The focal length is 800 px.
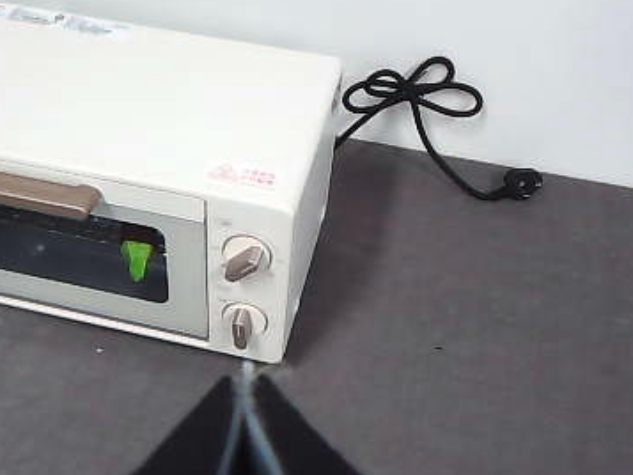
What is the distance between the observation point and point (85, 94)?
63.0 centimetres

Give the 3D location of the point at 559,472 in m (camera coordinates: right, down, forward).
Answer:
(0.194, 0.190, 0.666)

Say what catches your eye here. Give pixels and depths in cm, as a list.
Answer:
- oven (89, 171): 56.2 cm

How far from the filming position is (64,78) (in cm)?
64.2

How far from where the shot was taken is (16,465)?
1.996 feet

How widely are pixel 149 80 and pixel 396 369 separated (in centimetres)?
33.2

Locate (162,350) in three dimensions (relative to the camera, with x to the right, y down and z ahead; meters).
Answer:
(-0.138, 0.101, 0.705)

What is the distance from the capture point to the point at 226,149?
0.59m

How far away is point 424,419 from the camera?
0.69 m

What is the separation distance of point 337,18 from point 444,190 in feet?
0.73

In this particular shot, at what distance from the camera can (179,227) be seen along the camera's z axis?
58.3cm

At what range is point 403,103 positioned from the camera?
923 millimetres

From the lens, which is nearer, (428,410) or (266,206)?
(266,206)

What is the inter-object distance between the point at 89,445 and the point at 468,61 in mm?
554

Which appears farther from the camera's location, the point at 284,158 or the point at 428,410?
the point at 428,410

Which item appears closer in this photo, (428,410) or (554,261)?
(428,410)

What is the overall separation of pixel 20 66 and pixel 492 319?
0.48m

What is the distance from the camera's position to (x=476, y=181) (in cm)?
93.1
